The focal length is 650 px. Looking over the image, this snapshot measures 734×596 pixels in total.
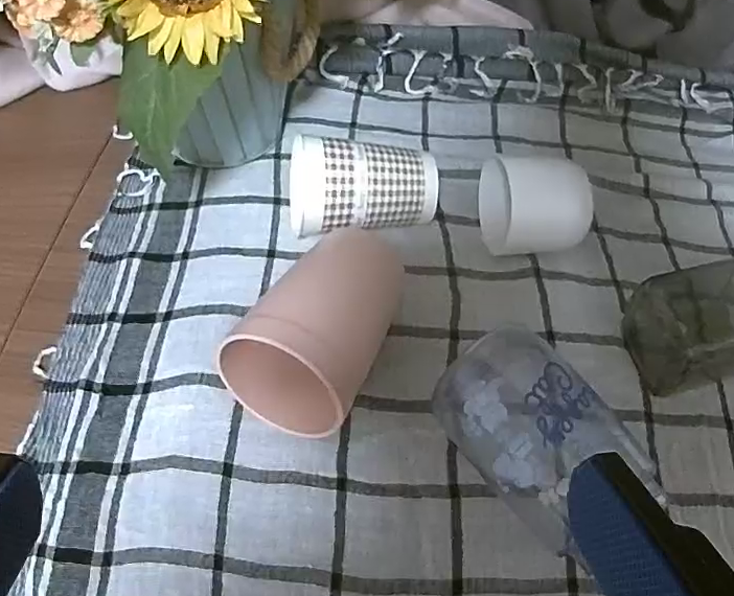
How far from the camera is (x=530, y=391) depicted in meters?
0.287

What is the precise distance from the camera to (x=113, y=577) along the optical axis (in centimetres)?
28.5

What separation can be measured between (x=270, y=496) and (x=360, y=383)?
7.5 centimetres

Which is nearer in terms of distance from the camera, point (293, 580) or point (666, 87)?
point (293, 580)

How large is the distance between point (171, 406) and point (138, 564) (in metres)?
0.095

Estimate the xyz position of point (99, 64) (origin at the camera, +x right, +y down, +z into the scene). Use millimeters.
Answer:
(-267, -237, 580)

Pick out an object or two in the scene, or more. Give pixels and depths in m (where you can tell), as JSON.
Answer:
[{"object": "white cup", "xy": [534, 205], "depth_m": 0.392}, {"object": "sunflower vase", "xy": [224, 90]}, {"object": "pink cup", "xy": [313, 330], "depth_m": 0.306}, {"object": "dark smoky glass", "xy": [705, 325]}, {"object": "checked band", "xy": [362, 184]}, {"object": "clear printed cup", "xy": [532, 414]}]

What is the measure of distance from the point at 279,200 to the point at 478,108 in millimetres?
204

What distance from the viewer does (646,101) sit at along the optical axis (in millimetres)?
548

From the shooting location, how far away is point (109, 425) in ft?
1.119

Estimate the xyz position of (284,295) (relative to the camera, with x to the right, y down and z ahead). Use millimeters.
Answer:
(-41, -1, 322)

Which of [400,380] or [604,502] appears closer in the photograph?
[604,502]

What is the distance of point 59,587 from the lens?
0.278 meters

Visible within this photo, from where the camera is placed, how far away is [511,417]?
284mm

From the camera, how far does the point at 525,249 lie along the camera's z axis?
0.417 meters

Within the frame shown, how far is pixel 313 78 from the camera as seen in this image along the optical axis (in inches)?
22.06

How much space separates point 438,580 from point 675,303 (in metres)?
0.202

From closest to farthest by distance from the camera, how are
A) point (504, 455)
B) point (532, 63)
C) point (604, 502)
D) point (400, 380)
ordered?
point (604, 502)
point (504, 455)
point (400, 380)
point (532, 63)
